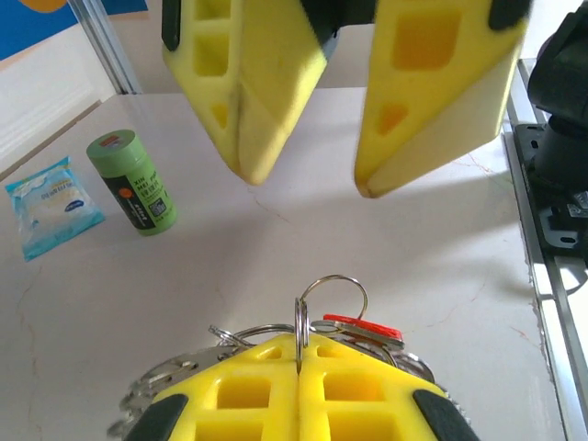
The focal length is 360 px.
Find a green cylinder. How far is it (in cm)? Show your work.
Pixel: (119, 156)
Edge pixels: (106, 135), (166, 229)
Apparent size = sqrt((166 - 106)**2 + (229 - 135)**2) = 112 px
Real size ~ 11.3 cm
Distance from the camera = focal length * real size / apparent size = 360 * 11.3 / 112 = 36.3 cm
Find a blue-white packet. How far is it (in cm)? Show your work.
Pixel: (53, 207)
Edge pixels: (19, 222), (83, 190)
Apparent size = sqrt((83 - 19)**2 + (222 - 190)**2) = 72 px
Real size ~ 8.6 cm
Distance from the camera = focal length * real size / apparent size = 360 * 8.6 / 72 = 43.0 cm
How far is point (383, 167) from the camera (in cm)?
7.3
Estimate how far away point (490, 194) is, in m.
0.37
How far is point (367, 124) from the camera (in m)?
0.07
